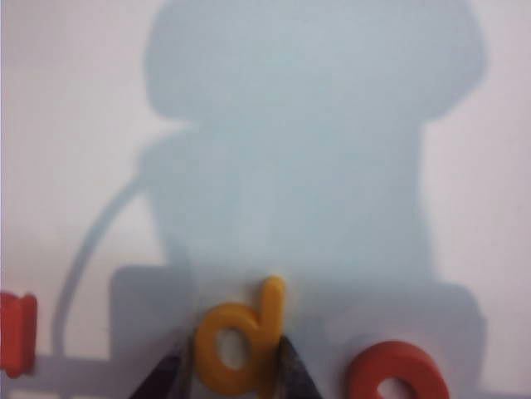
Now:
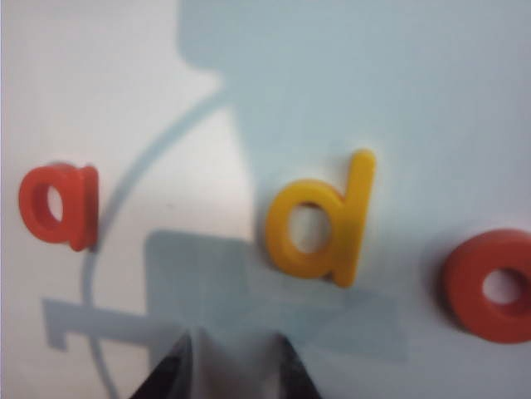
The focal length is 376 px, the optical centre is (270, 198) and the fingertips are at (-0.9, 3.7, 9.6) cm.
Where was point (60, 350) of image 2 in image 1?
out of view
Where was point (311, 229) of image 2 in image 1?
[234, 349]
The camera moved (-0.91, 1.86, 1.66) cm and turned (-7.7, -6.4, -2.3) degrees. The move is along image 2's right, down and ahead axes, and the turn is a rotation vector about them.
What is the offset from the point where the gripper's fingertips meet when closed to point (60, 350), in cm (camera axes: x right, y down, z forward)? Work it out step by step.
Same point in image 1: out of view, so can't triangulate
Depth ≈ 12.0 cm
Right of the camera = (x − centre x) × depth ÷ focal length = (60 − 270) × 12.0 ÷ 376 = -6.7 cm
Down from the camera = (y − centre y) × depth ÷ focal length = (350 − 198) × 12.0 ÷ 376 = 4.9 cm
From the fingertips = (right, down, depth) − fingertips = (-6.7, 4.9, 12.0) − (-0.9, 3.7, 9.6) = (-5.8, 1.2, 2.4) cm
Would the fingertips close on that exact spot? no
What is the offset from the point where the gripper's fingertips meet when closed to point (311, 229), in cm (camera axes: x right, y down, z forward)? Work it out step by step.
Same point in image 1: (234, 349)
Lens distortion: small
Corrected for the turn = (234, 349) rotated by (7.7, 6.4, 2.3) degrees = (272, 292)
Shift in y = 292 − 229 = 63 px
Pixels from centre = 292 − 198 = 94 px
Depth = (focal length × move down − pixels from centre × move ahead) ÷ shift = (376 × 1.86 − 94 × 1.66) ÷ 63 = (699.36 − 156.04) ÷ 63 = 543.32 ÷ 63 = 8.6 cm
Right of the camera = (x − centre x) × depth ÷ focal length = (311 − 270) × 8.6 ÷ 376 = 0.9 cm
Down from the camera = (y − centre y) × depth ÷ focal length = (229 − 198) × 8.6 ÷ 376 = 0.7 cm
From the fingertips = (right, down, depth) − fingertips = (0.9, 0.7, 8.6) − (-0.9, 3.7, 9.6) = (1.8, -3.0, -1.0) cm
Would the fingertips close on that exact spot? no
